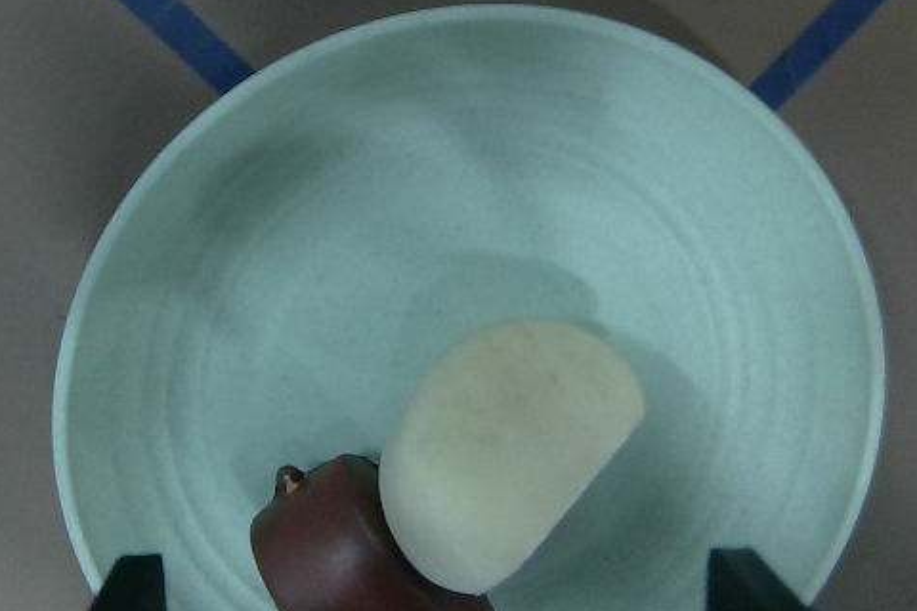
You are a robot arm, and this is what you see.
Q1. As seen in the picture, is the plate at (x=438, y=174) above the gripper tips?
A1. Yes

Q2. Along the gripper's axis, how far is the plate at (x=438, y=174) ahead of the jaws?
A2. Around 2.5 inches

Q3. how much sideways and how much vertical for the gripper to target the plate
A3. 0.3 inches right, 2.8 inches up

